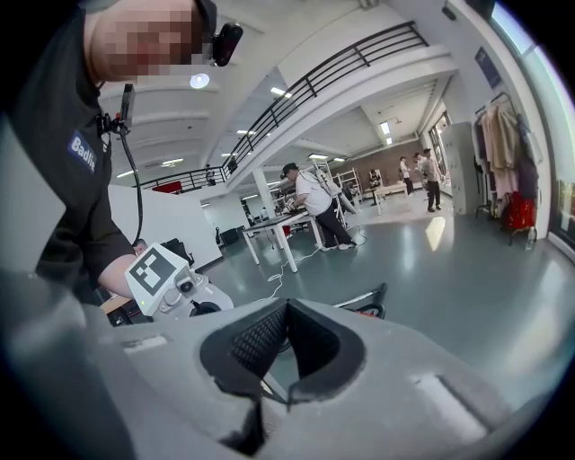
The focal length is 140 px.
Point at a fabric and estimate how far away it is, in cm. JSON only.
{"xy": [318, 200], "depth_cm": 177.2}
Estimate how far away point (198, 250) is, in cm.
326.1
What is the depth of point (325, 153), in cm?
449.1
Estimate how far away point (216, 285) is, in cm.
207.9
